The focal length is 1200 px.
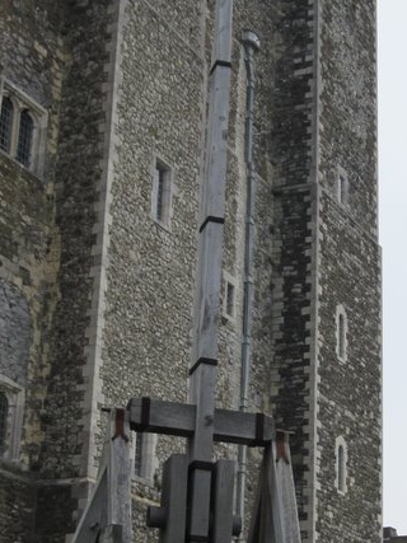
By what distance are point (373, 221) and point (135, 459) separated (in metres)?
14.3

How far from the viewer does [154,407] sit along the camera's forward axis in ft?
25.0

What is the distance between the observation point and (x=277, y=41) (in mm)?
30497

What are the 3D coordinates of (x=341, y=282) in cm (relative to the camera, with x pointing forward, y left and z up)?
(2894, -332, -28)

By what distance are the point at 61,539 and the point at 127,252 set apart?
16.6 feet

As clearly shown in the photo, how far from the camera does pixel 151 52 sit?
72.0ft

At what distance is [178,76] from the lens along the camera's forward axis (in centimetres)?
2279

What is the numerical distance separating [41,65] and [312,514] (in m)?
11.2

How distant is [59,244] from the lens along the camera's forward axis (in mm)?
19809

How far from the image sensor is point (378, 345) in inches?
1197

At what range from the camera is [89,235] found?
64.4ft

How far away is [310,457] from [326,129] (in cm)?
844

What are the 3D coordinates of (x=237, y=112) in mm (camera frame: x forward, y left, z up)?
(28226, -786, 3668)

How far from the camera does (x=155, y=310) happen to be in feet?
67.5

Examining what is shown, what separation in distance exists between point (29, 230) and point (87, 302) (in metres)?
1.48

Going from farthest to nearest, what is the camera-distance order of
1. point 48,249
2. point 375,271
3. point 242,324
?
point 375,271
point 242,324
point 48,249

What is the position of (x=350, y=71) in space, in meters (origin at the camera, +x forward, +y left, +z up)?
(31.90, -3.85, 5.21)

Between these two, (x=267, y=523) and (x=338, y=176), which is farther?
(x=338, y=176)

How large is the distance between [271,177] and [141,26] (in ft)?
26.5

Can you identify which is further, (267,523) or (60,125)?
(60,125)

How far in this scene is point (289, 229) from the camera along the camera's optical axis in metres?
28.5

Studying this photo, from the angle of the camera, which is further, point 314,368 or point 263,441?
point 314,368

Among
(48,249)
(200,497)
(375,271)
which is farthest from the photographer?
(375,271)
